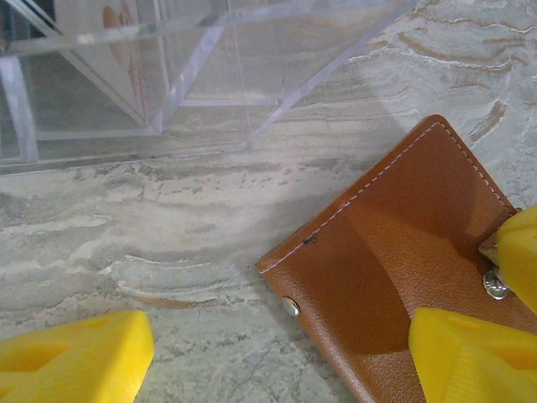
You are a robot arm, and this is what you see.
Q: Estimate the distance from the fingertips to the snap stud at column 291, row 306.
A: 7 mm
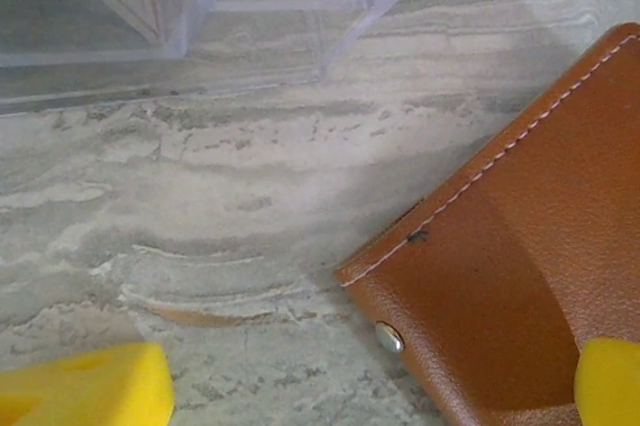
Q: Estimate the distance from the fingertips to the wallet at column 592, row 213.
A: 50 mm
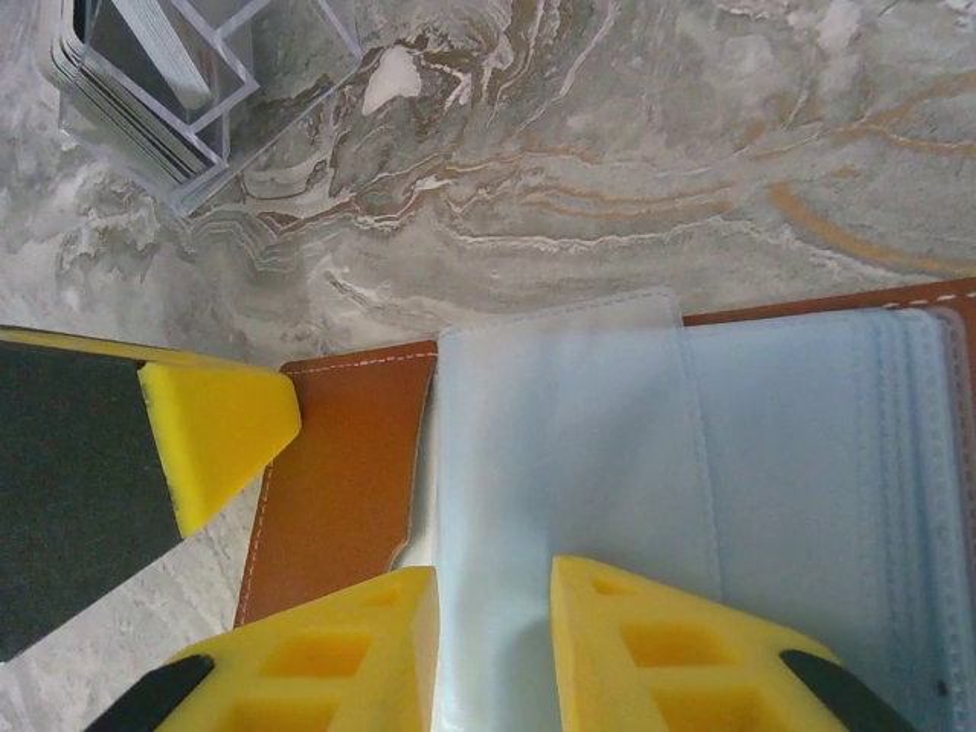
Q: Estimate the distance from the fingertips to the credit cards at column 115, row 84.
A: 165 mm
